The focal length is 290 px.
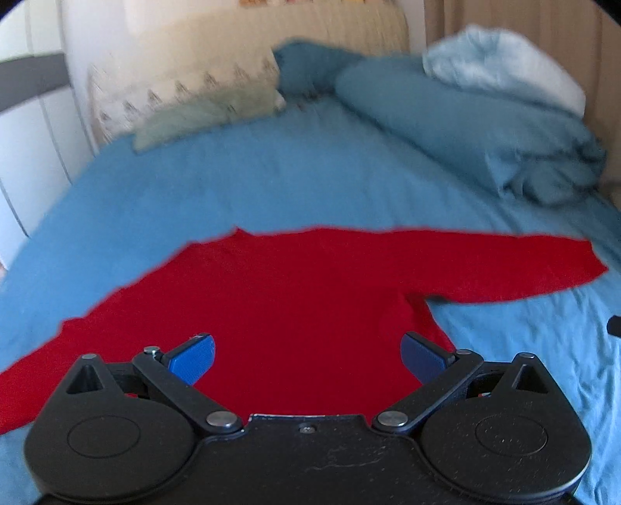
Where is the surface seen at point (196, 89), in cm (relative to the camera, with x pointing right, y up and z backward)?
(-55.7, 89.5, -111.6)

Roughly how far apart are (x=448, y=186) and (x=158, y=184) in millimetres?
676

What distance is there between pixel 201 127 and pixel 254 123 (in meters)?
0.215

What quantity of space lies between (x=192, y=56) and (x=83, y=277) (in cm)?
123.8

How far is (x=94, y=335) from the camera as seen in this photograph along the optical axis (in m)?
0.302

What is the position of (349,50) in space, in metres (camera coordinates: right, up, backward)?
(0.197, 1.111, -1.117)

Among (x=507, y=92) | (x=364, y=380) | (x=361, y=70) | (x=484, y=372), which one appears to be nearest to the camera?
(x=484, y=372)

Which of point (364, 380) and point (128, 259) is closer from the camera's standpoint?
point (364, 380)

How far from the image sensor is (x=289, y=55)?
107.7cm

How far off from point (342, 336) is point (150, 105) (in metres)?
1.473

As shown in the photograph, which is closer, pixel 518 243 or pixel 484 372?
pixel 484 372

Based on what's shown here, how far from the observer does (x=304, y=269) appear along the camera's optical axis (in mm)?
360

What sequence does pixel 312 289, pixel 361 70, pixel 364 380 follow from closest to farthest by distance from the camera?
pixel 364 380
pixel 312 289
pixel 361 70

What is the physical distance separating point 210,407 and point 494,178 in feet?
1.809

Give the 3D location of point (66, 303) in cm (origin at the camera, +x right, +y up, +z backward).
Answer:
(-41.8, -5.4, -35.7)

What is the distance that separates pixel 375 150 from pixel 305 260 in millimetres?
407

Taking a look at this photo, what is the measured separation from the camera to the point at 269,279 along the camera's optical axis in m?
0.353

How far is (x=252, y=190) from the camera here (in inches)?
21.49

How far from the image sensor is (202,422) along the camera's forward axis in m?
0.059

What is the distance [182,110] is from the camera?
0.936m

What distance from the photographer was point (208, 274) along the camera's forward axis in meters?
0.369

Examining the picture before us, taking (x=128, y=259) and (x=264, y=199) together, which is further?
(x=264, y=199)

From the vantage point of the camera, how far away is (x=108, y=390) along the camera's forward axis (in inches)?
2.48
